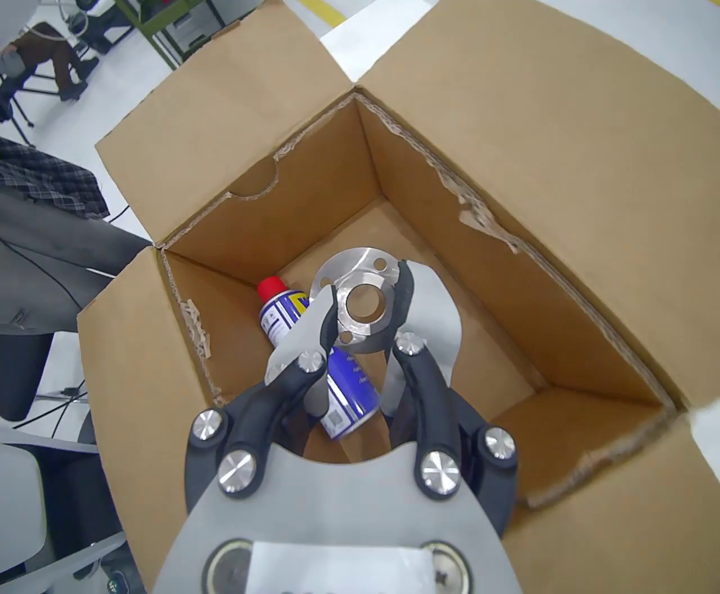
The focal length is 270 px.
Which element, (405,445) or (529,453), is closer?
(405,445)

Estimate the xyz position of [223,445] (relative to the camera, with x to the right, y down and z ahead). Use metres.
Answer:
(-0.033, 0.041, 0.069)

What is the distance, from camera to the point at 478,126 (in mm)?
166

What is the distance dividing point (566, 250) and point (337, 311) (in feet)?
0.423

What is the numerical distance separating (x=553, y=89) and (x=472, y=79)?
5.1 centimetres

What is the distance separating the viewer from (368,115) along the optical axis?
222 millimetres

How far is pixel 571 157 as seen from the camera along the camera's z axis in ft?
0.463

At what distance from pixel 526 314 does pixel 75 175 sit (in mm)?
903

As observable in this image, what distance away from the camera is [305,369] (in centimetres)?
8.4

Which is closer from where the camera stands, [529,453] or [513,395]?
[529,453]

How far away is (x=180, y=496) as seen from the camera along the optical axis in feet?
0.565

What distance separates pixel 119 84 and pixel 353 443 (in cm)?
278.7

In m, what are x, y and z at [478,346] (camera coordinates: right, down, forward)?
(0.138, 0.063, 0.281)

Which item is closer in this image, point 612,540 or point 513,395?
point 612,540

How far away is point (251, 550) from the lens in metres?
0.048

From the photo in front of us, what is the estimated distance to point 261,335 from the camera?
0.986 ft

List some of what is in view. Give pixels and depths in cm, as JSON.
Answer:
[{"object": "box", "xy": [506, 185], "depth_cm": 15.6}, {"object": "round metal flange", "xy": [363, 301], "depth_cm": 12.3}, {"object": "can", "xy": [281, 314], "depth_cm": 28.6}]

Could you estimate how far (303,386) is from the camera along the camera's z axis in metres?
0.081
